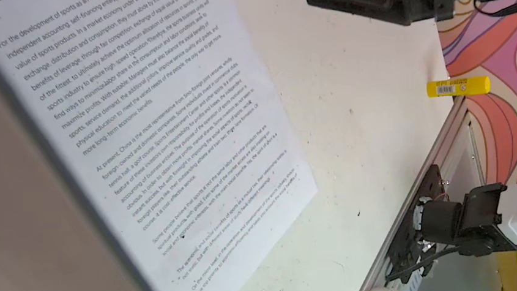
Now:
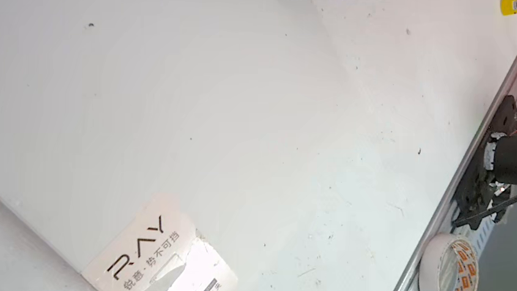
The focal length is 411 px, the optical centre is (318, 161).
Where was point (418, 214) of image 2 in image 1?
[356, 269]
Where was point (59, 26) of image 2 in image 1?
[65, 109]
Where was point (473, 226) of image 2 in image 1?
[404, 280]
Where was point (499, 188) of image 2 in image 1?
[426, 245]
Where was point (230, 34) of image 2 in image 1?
[204, 114]
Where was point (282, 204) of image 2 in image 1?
[240, 261]
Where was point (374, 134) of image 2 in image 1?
[320, 198]
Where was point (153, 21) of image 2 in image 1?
[142, 104]
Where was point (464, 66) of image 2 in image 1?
[397, 139]
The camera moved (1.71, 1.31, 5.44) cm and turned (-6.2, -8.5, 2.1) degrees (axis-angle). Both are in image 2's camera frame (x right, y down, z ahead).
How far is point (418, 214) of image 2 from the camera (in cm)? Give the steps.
Same point in image 1: (356, 269)
Lens distortion: small, but non-square pixels can throw off triangulation
Estimated depth ≈ 46.7 cm
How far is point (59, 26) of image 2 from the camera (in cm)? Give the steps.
Same point in image 1: (65, 109)
Lens distortion: small, but non-square pixels can throw off triangulation
Estimated depth ≈ 21.6 cm
